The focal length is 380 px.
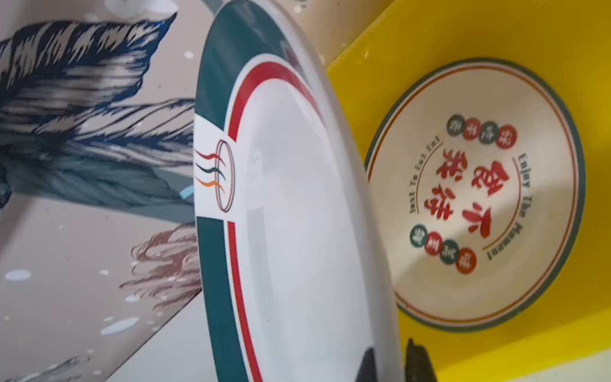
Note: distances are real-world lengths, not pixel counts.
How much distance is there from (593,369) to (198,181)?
0.844 feet

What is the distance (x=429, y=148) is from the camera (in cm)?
31.9

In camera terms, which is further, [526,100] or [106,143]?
[106,143]

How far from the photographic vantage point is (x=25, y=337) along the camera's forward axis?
69.3 cm

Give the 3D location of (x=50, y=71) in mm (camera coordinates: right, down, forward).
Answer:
(-191, -89, 344)

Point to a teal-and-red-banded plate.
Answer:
(301,224)

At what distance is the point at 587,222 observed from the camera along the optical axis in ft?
0.73

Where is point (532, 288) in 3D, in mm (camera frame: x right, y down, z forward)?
(145, 59, 229)

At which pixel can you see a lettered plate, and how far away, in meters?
[478, 194], 0.281 meters

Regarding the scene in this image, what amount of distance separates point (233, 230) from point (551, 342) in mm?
209

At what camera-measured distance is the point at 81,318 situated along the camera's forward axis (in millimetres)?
676

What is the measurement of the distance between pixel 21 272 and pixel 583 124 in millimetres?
622

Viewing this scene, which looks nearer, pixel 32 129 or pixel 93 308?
pixel 32 129

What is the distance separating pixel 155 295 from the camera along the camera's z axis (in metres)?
0.67

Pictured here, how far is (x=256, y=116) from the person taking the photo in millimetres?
182

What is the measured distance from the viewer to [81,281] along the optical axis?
602 mm

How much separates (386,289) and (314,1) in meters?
0.28

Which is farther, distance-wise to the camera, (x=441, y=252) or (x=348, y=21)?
(x=348, y=21)

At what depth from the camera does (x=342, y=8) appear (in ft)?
1.05
